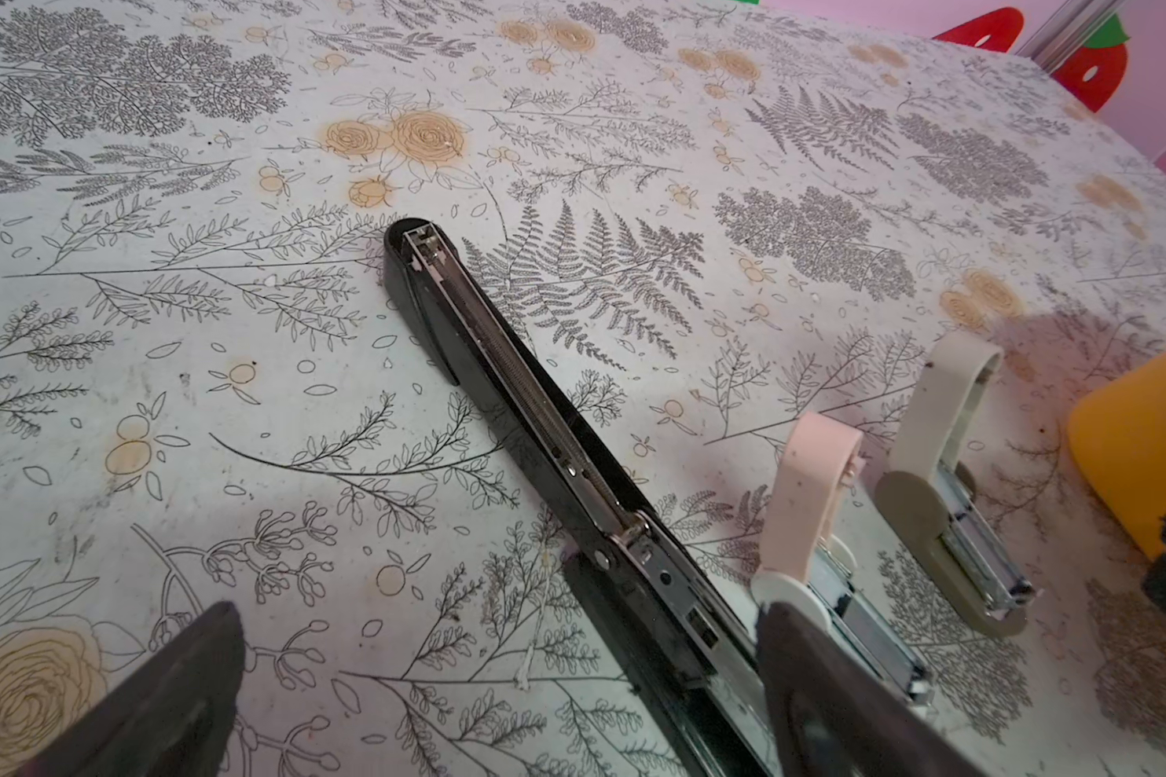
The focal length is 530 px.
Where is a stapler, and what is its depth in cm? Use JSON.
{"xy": [927, 487], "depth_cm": 21.2}
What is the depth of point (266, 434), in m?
0.188
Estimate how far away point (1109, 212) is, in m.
0.443
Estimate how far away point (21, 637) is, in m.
0.144
